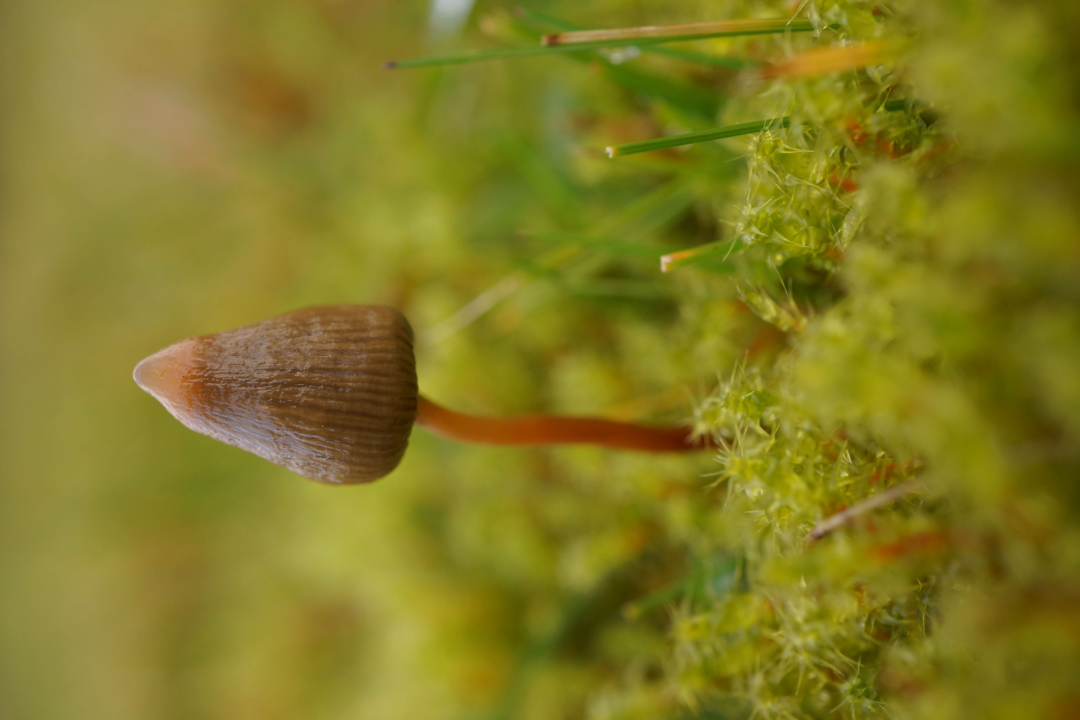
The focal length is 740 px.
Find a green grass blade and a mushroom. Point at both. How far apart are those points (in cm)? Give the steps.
Green grass blade: pixel (580, 46), depth ≈ 4.5 cm
Mushroom: pixel (341, 395), depth ≈ 4.3 cm
Difference in the image plane ≈ 2.5 cm
Depth difference = 4.5 − 4.3 = 0.2 cm
Total distance = √(difference in the image plane² + depth difference²) = √(2.5² + 0.2²) = 2.5 cm
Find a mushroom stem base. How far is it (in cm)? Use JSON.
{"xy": [556, 430], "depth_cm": 5.1}
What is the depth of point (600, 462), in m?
0.068
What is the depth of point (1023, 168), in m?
0.032
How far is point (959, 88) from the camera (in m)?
0.031
